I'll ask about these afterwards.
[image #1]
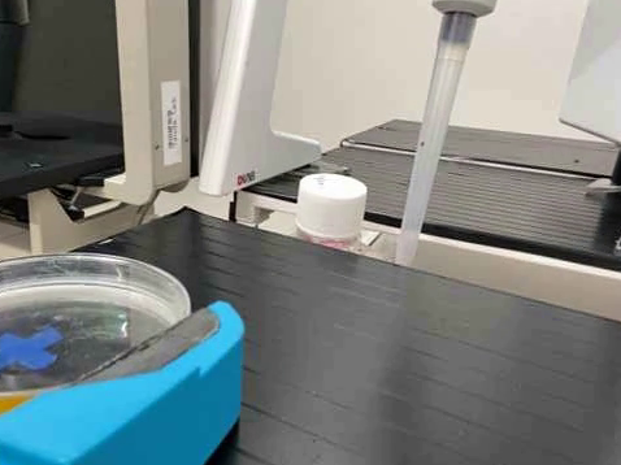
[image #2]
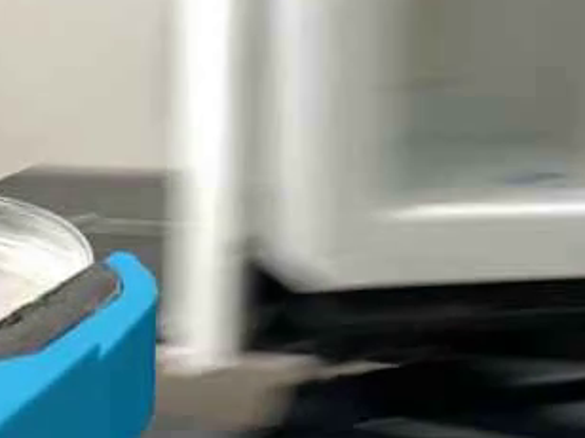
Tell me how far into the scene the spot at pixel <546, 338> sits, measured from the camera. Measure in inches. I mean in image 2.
16.8

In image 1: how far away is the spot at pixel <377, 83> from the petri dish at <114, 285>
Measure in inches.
36.2

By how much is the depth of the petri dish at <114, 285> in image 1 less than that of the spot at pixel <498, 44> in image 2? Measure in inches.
17.8

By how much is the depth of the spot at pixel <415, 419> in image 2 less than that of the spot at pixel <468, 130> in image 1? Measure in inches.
15.3

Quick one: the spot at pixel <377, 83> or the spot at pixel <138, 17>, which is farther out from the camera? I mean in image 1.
spot at pixel <377, 83>

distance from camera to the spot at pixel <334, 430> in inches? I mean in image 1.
6.7

